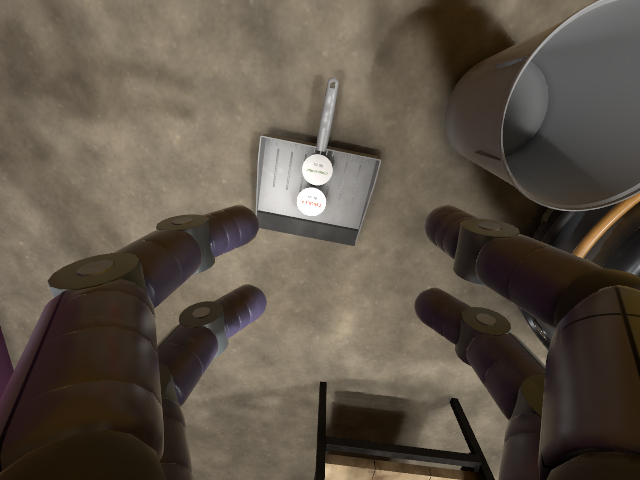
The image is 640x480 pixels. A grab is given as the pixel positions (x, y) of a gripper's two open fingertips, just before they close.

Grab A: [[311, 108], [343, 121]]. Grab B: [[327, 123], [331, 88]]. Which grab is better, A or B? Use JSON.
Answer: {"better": "A", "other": "too_narrow"}

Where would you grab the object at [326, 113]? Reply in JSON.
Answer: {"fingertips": [[316, 113], [338, 118]]}

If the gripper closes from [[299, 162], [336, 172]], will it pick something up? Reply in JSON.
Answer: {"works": true}

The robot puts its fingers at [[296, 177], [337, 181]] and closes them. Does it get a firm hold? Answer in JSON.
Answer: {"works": true}

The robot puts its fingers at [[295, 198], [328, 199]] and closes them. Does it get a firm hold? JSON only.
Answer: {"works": true}

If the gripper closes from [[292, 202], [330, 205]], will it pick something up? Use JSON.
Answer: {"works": true}

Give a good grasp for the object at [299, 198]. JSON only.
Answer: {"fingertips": [[294, 193], [330, 202]]}

